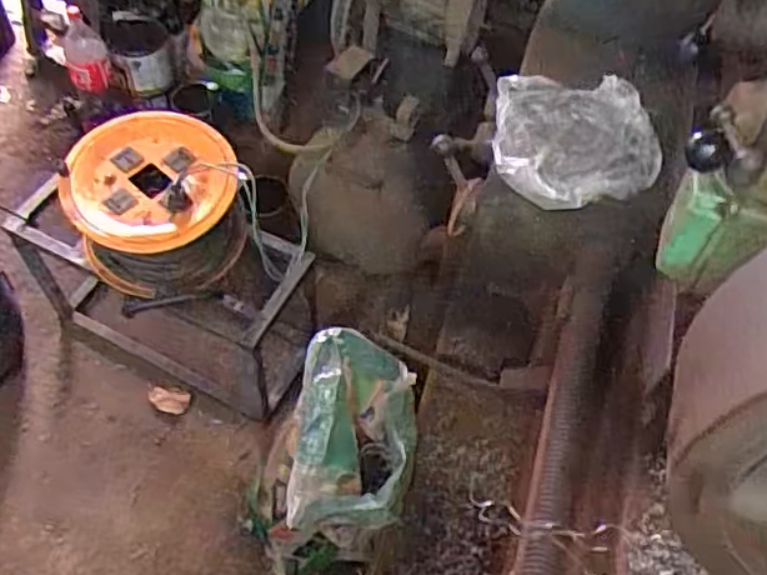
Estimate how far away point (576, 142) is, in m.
0.93
